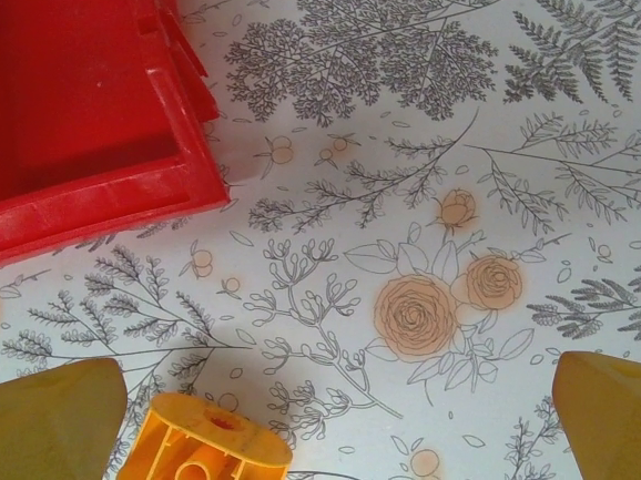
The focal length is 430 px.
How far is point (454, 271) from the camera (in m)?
0.210
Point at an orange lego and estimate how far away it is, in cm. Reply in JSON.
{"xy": [215, 448], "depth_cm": 17.0}
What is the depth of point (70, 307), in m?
0.213
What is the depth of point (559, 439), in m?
0.194
